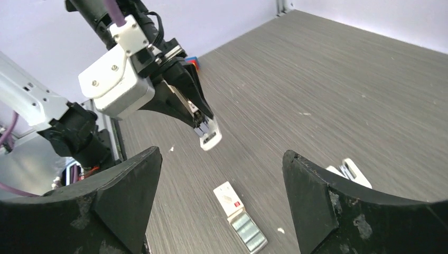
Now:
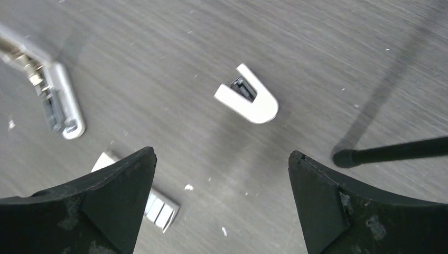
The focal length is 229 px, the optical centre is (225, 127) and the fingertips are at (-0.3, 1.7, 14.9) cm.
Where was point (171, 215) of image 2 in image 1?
[260, 243]
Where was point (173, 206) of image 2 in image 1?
[264, 239]
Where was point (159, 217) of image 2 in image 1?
[251, 241]
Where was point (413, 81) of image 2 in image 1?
out of view
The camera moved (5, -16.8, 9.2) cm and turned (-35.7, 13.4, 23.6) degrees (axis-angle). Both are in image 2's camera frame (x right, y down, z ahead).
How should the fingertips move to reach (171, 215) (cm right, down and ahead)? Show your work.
In image 1: (260, 243)
Lens distortion: small
With the camera's turn undone = (260, 243) rotated by (35.7, -13.4, -23.6) degrees = (216, 84)
Disparity in y = 84 - 215 = -131 px
Pixels from centre = 84 - 127 = -43 px
Depth = (focal length * move down - pixels from centre * move ahead) / disparity = (229 * (-16.8) - (-43) * 9.2) / (-131) = (-3847.2 - (-395.6)) / (-131) = -3451.6 / (-131) = 26.3 cm
Right of the camera = (x - centre x) * depth / focal length = (171 - 225) * 26.3 / 229 = -6.2 cm
Down from the camera = (y - centre y) * depth / focal length = (215 - 127) * 26.3 / 229 = 10.1 cm
From the fingertips = (right, down, depth) - fingertips = (-6.2, 10.1, 26.3) - (-0.3, 1.7, 14.9) = (-5.9, 8.4, 11.4) cm
Between the fingers? no
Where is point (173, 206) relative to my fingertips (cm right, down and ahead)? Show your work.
In image 1: (264, 239)
Lens distortion: small
With the camera's turn undone = (264, 239) rotated by (35.7, -13.4, -23.6) degrees = (218, 79)
Disparity in y = 79 - 206 = -127 px
Pixels from centre = 79 - 127 = -48 px
Depth = (focal length * move down - pixels from centre * move ahead) / disparity = (229 * (-16.8) - (-48) * 9.2) / (-127) = (-3847.2 - (-441.6)) / (-127) = -3405.6 / (-127) = 26.8 cm
Right of the camera = (x - centre x) * depth / focal length = (173 - 225) * 26.8 / 229 = -6.1 cm
Down from the camera = (y - centre y) * depth / focal length = (206 - 127) * 26.8 / 229 = 9.2 cm
From the fingertips = (right, down, depth) - fingertips = (-6.1, 9.2, 26.8) - (-0.3, 1.7, 14.9) = (-5.8, 7.5, 11.9) cm
Between the fingers? no
